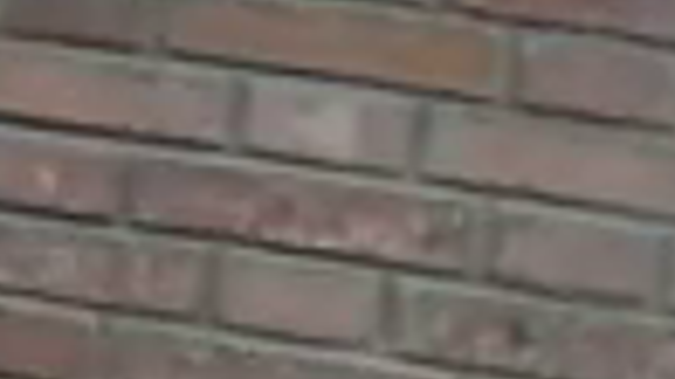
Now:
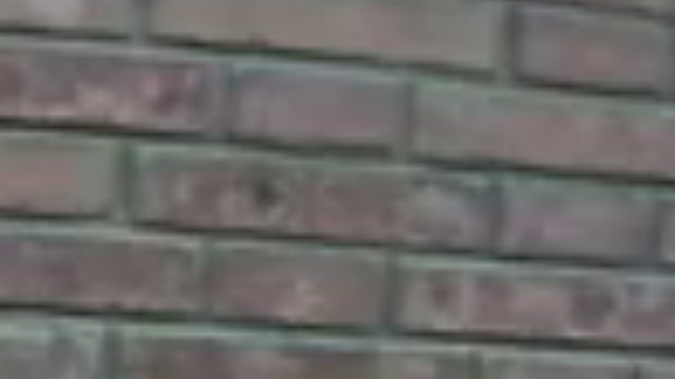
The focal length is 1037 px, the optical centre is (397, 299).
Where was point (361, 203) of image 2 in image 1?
[615, 350]
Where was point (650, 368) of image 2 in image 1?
out of view
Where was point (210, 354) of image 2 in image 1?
out of view
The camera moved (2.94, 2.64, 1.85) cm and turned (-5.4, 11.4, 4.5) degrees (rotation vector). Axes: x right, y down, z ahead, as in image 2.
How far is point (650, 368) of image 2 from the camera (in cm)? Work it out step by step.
Match in image 1: out of view, so can't triangulate
Depth by eye ≈ 72.7 cm
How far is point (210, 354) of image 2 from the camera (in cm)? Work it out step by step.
Match in image 1: out of view, so can't triangulate
Depth by eye ≈ 67.0 cm
